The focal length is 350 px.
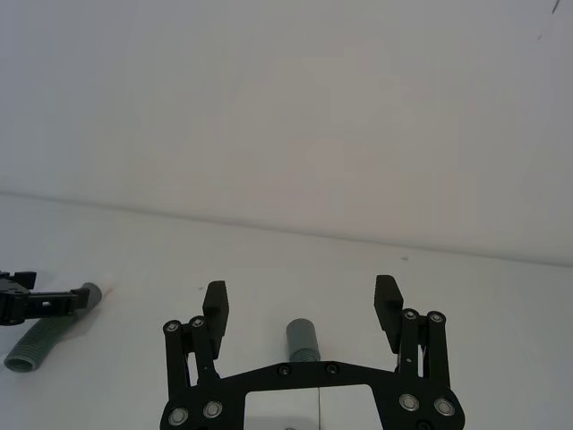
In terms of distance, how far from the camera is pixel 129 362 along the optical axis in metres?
0.332

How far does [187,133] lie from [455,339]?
436 millimetres

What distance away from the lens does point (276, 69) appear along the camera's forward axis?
450 millimetres

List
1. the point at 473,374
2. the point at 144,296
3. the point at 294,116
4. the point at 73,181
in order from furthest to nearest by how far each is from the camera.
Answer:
the point at 73,181
the point at 294,116
the point at 144,296
the point at 473,374

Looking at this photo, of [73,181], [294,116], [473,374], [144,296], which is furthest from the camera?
[73,181]

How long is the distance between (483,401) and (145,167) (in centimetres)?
52.6

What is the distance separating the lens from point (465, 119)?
1.484 feet

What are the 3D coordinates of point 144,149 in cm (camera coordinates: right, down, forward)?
(-21.9, -10.1, 53.6)

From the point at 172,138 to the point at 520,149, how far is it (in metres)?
0.485

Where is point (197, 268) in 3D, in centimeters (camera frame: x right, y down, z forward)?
(-11.7, 6.9, 45.3)

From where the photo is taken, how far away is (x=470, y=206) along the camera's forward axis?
1.682 ft

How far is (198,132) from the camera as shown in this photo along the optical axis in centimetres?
51.0

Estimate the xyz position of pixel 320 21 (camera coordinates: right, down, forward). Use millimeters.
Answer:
(39, -229, 415)

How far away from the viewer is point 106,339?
0.353 m

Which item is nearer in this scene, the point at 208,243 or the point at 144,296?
the point at 144,296

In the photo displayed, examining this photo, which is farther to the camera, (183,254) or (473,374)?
(183,254)

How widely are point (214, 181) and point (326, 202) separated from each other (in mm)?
177

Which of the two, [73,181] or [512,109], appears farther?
[73,181]

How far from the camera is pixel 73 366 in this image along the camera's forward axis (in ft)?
1.069

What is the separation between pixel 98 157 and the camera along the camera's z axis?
1.810ft

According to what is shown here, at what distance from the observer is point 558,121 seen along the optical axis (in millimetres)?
439

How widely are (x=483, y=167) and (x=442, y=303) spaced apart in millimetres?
200

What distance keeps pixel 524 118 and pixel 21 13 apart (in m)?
0.662
